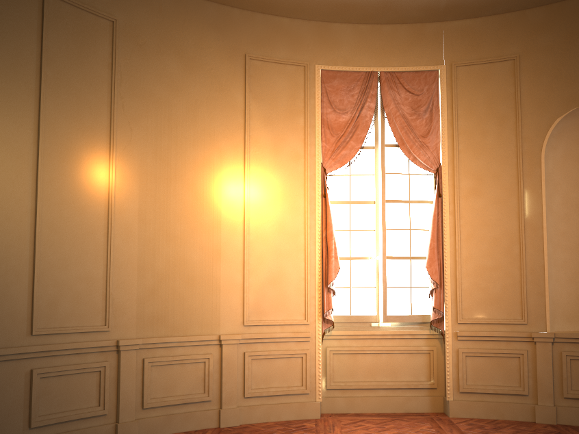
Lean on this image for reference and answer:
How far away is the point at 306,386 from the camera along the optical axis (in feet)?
20.3

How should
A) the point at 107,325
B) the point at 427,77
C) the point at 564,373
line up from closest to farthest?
the point at 107,325, the point at 564,373, the point at 427,77

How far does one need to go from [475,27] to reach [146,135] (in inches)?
144

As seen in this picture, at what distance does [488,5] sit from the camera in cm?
629

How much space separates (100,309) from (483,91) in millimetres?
4421

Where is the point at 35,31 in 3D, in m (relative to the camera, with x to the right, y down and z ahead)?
(-2.03, -1.48, 5.10)

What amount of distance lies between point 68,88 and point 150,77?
0.86 metres

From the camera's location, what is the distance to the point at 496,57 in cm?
643

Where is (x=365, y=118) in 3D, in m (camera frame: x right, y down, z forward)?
(0.83, -1.08, 6.64)

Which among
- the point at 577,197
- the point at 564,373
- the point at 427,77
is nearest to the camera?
the point at 564,373

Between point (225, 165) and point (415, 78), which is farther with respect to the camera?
point (415, 78)

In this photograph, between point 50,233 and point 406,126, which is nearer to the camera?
point 50,233

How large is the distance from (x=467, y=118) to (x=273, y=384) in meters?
3.47

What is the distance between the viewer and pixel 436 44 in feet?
21.9

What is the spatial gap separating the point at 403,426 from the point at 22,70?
4.55 m

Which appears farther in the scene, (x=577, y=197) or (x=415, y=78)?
(x=415, y=78)

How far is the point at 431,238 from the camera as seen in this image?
632 centimetres

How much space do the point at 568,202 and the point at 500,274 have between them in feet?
3.45

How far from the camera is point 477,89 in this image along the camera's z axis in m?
6.47

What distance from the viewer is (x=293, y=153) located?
21.4ft

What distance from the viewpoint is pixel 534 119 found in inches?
243

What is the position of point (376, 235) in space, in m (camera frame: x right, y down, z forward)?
(0.96, 0.20, 6.67)

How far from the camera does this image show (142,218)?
224 inches
